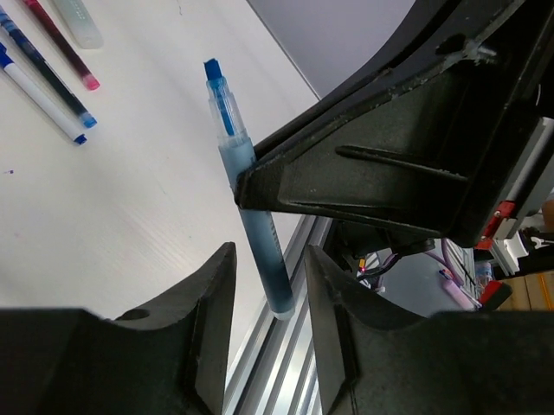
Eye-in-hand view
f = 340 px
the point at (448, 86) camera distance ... 0.115m.
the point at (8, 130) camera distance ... 0.238m.
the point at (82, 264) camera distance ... 0.244m.
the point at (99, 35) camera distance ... 0.311m.
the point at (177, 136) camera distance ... 0.350m.
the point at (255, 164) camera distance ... 0.111m.
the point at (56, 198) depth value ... 0.247m.
